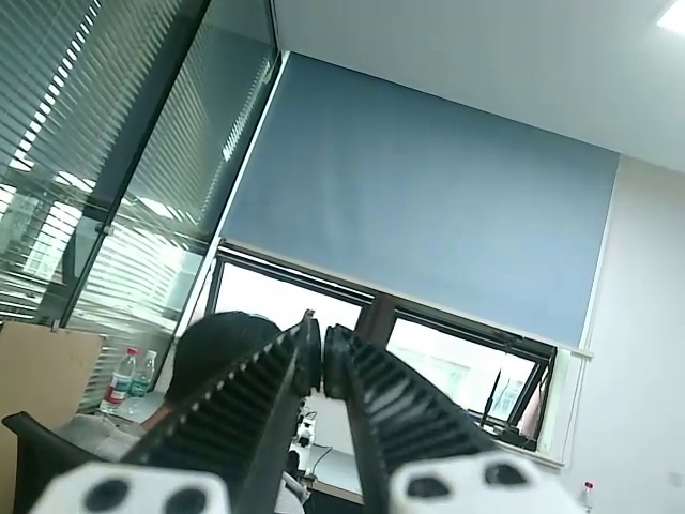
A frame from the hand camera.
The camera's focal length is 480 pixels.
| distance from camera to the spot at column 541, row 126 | 6.7ft. |
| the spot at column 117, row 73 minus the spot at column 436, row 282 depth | -2.6ft. |
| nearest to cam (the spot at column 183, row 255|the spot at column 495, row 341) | The spot at column 183, row 255. |
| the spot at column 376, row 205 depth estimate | 6.9ft. |
